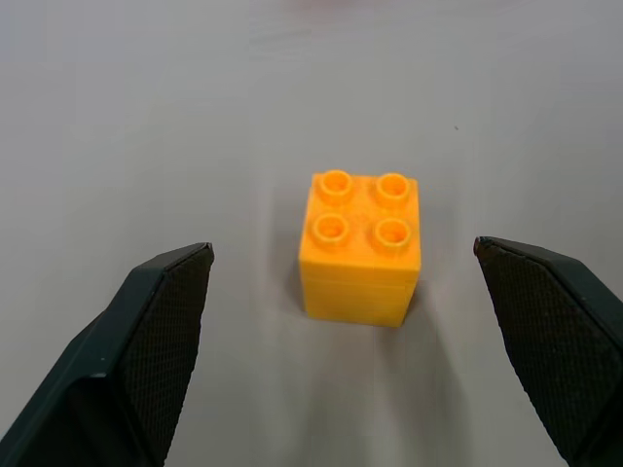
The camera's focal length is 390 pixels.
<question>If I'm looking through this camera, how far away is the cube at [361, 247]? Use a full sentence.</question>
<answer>As far as I can tell, the cube at [361, 247] is 10.8 centimeters from the camera.</answer>
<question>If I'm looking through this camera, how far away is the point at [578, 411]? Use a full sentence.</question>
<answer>As far as I can tell, the point at [578, 411] is 6.3 centimeters from the camera.</answer>
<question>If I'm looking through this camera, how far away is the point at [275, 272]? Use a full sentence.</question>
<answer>As far as I can tell, the point at [275, 272] is 14.3 centimeters from the camera.</answer>
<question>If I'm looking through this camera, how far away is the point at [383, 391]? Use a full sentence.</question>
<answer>As far as I can tell, the point at [383, 391] is 12.3 centimeters from the camera.</answer>
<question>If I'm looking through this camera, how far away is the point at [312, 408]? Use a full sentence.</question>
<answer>As far as I can tell, the point at [312, 408] is 12.2 centimeters from the camera.</answer>
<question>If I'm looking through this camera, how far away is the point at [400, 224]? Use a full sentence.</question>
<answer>As far as I can tell, the point at [400, 224] is 10.8 centimeters from the camera.</answer>
